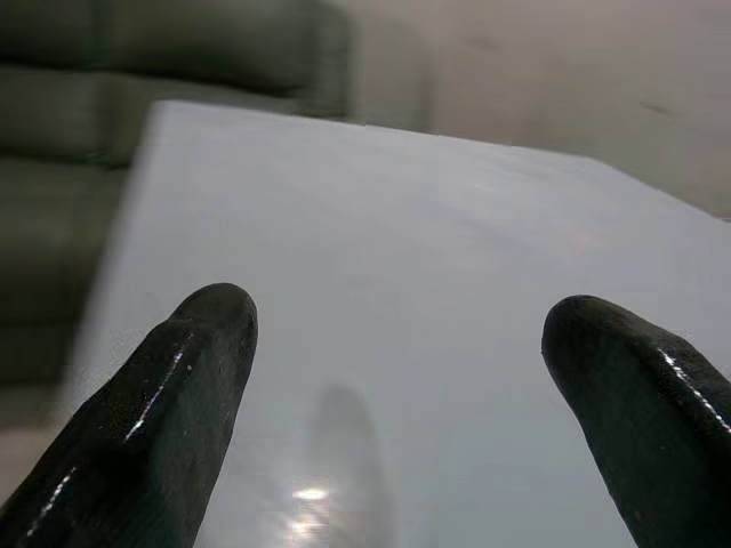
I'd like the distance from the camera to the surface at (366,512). 15.2 cm
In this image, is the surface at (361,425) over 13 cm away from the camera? Yep
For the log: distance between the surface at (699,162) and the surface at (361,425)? 94.3 cm
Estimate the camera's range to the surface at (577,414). 9.1 cm
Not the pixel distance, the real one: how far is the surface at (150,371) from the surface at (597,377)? 7.5 cm
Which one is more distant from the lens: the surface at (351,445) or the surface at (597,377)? The surface at (351,445)
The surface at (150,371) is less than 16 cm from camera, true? Yep
